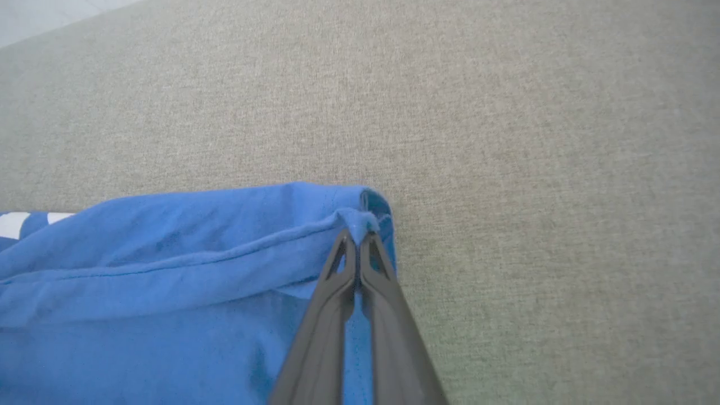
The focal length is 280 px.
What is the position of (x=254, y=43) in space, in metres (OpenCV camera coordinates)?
(-0.080, -0.122, 0.213)

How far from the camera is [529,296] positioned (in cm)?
12.7

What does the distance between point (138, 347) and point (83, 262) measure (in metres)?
0.056

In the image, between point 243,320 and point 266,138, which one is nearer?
point 243,320

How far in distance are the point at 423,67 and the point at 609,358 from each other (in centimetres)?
18.2

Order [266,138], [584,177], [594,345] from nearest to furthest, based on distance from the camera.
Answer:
1. [594,345]
2. [584,177]
3. [266,138]

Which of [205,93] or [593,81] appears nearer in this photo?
[593,81]

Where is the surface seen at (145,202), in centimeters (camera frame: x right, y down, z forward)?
(-11.3, 0.1, 14.6)

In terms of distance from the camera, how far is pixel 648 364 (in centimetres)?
11.4

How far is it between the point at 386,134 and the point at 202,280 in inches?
4.74

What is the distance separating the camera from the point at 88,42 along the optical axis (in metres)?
0.271

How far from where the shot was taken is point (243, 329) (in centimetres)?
12.5

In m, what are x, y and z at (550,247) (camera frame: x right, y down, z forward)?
(0.093, 0.023, 0.132)

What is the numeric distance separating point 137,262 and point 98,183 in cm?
8.5

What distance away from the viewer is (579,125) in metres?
0.149

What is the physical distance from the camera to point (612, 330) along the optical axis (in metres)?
0.119

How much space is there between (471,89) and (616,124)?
0.081 m

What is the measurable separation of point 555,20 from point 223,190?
0.790ft

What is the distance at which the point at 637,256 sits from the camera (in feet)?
0.412

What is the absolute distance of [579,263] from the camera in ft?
0.420

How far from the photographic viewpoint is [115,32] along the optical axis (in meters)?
0.268

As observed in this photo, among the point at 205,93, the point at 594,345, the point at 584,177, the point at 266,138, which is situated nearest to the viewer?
the point at 594,345

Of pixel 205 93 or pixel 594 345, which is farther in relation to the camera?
pixel 205 93
